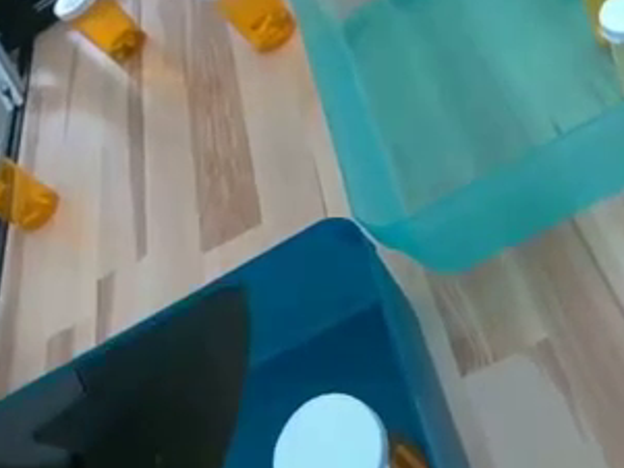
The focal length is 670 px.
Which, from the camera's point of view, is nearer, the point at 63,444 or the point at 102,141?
the point at 63,444

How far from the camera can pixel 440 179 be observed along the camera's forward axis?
1.222 ft

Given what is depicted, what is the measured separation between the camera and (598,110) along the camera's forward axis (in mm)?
339

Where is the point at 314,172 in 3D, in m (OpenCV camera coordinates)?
(0.002, -0.039, 0.429)

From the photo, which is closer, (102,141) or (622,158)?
(622,158)

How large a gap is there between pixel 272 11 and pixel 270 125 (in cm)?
9.4

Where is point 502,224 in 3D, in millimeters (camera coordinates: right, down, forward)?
(89, -4, 309)

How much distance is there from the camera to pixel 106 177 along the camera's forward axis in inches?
21.56

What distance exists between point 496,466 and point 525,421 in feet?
0.075

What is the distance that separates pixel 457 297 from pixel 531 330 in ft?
0.139

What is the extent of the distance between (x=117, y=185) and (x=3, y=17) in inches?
13.14

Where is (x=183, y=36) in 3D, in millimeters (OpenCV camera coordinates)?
(-111, -174, 598)

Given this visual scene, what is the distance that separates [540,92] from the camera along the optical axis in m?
0.364

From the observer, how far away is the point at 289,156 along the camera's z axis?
44.8 centimetres

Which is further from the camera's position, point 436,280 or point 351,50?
point 351,50

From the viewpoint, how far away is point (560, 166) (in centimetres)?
28.2

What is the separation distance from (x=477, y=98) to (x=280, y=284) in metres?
0.161

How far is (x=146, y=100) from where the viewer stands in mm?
576

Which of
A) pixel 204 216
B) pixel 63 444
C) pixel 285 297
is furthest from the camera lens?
pixel 204 216

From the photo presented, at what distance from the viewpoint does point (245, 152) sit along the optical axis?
1.550ft

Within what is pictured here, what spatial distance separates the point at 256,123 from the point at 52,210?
0.636ft

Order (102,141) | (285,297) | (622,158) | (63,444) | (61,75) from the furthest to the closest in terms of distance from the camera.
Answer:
1. (61,75)
2. (102,141)
3. (285,297)
4. (622,158)
5. (63,444)

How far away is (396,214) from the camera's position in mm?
371
